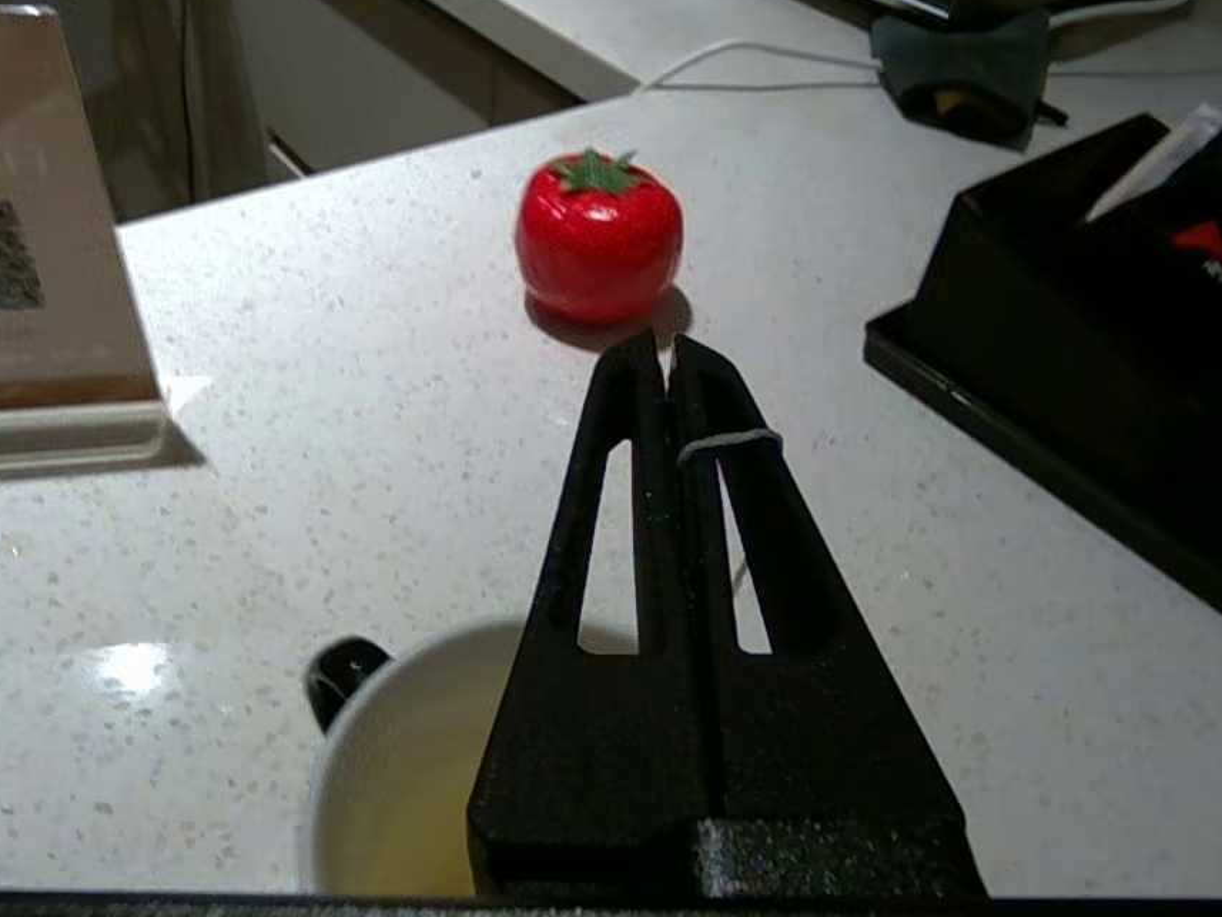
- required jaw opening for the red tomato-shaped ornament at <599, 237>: 0.072 m.
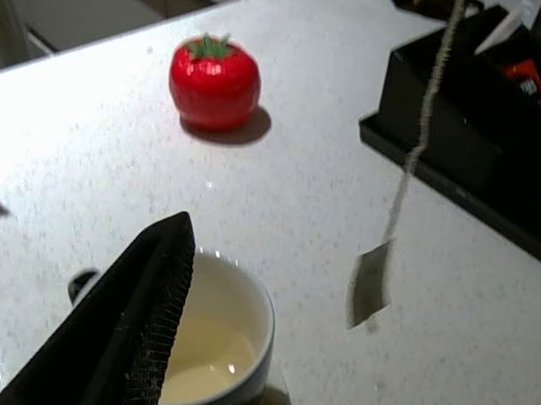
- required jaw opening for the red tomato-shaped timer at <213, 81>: 0.073 m.
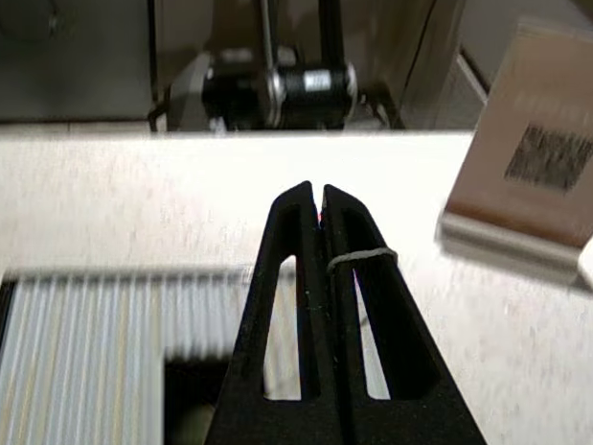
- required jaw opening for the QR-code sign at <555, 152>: 0.043 m.
